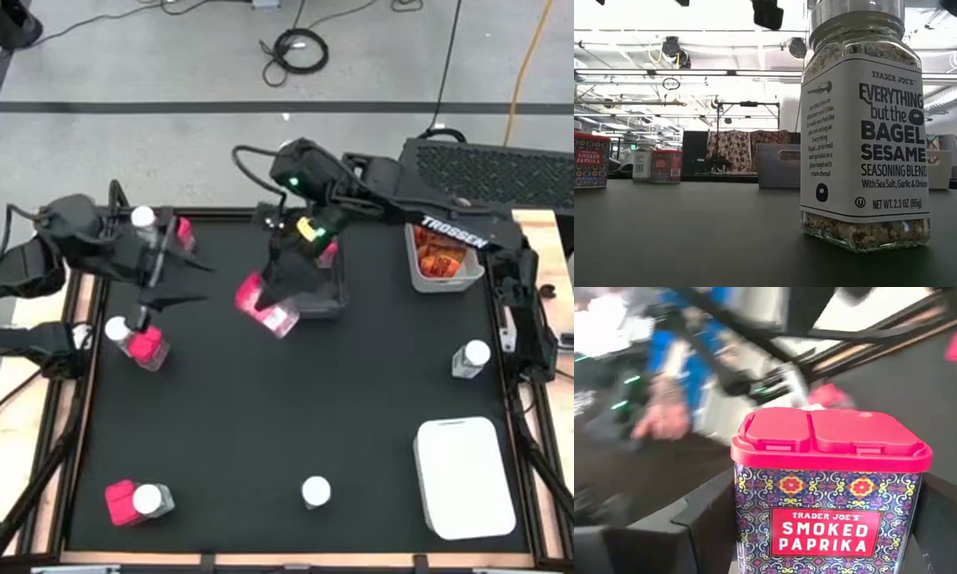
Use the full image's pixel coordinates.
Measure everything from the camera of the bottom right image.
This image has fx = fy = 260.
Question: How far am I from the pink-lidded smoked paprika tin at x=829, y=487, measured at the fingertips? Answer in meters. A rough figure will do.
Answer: ~0.03 meters.

